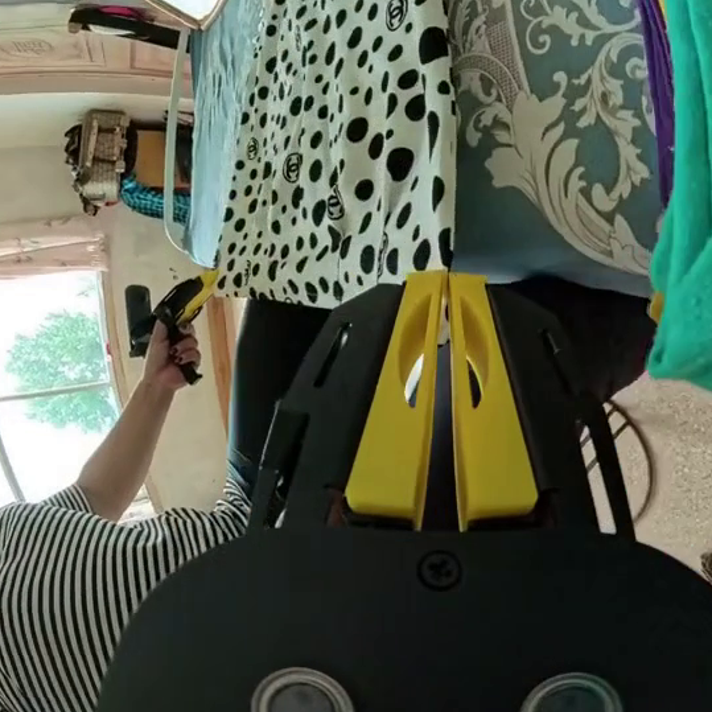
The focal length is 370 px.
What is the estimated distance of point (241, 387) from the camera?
0.539 m

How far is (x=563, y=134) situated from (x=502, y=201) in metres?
0.054

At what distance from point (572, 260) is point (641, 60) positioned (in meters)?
0.113

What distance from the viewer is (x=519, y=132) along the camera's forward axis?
168 millimetres

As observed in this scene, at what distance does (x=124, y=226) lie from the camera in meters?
2.550

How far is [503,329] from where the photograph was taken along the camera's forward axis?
8.9 centimetres

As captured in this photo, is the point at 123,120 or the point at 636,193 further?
the point at 123,120

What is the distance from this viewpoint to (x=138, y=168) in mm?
1955

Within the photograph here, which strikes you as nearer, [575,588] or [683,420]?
[575,588]

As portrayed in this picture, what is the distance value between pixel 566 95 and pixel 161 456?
12.033ft

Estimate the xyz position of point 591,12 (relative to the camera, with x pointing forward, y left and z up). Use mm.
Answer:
(109, -114, 175)

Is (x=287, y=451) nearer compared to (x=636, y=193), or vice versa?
(x=287, y=451)

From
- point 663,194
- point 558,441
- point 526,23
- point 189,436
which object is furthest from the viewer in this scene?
point 189,436

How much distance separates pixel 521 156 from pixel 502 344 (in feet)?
0.484

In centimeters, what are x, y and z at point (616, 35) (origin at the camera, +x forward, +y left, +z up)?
(10.5, -12.2, 15.5)

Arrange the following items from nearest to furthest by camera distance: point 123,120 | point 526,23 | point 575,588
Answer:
point 575,588 → point 526,23 → point 123,120

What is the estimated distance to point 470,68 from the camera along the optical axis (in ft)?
0.601

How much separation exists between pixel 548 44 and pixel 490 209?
4.16 inches

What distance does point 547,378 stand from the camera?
76 millimetres

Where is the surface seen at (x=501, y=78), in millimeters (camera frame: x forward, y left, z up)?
(168, -81, 164)

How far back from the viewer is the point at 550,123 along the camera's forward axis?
5.93 inches

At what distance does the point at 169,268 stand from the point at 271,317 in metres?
2.809

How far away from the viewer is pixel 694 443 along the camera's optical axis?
48.7cm
